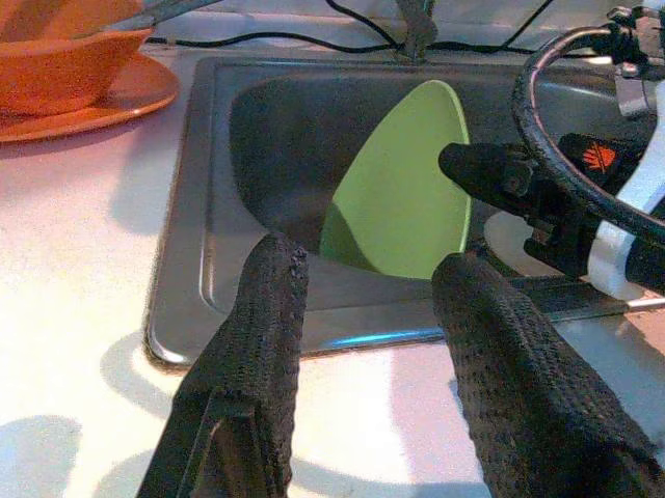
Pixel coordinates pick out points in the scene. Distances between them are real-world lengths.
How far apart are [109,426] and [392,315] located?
11.0 cm

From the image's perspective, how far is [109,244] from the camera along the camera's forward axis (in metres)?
0.202

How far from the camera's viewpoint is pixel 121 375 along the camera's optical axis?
0.492 ft

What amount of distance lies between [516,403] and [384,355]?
0.102 m

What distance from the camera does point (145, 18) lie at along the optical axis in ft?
0.977

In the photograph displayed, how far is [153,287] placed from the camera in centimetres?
18.4

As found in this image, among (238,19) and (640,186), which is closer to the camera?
(640,186)

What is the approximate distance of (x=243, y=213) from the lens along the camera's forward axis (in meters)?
0.234

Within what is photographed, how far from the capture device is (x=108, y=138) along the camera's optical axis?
0.290 meters

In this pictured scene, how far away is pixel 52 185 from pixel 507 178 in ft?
0.809

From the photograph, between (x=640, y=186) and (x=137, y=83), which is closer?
(x=640, y=186)

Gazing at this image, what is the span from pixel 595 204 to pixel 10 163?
0.999 feet

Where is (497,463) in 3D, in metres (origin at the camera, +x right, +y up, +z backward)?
(0.028, -0.035, -0.070)

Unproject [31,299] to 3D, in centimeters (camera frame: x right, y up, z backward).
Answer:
(-12.4, -1.9, -17.1)

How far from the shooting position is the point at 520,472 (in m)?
0.064

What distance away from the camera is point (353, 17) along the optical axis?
494 millimetres

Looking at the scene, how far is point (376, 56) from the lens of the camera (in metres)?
0.503

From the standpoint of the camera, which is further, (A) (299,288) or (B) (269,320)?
(A) (299,288)

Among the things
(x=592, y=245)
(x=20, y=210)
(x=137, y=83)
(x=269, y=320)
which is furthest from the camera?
(x=137, y=83)

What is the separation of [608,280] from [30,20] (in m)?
0.444

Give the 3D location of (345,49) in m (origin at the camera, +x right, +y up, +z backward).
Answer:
(0.015, 0.251, -0.508)

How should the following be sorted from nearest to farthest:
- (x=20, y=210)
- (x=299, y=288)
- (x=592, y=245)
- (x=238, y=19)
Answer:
(x=299, y=288) → (x=592, y=245) → (x=20, y=210) → (x=238, y=19)

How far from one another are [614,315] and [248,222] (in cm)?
19.0
